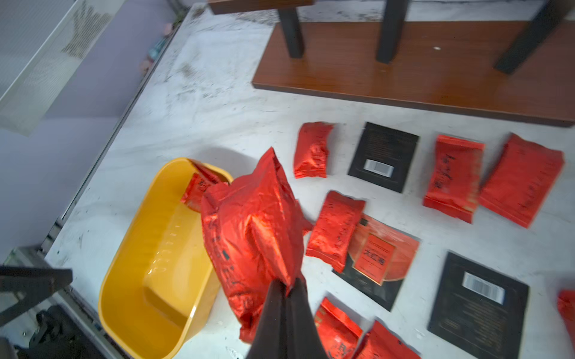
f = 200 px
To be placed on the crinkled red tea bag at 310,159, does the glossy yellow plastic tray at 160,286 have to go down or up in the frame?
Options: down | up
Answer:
up
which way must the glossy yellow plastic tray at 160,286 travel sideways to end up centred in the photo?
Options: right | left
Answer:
right
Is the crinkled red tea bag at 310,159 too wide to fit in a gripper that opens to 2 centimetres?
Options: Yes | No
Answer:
Yes
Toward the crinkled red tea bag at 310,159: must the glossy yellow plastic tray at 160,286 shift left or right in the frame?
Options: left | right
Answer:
right
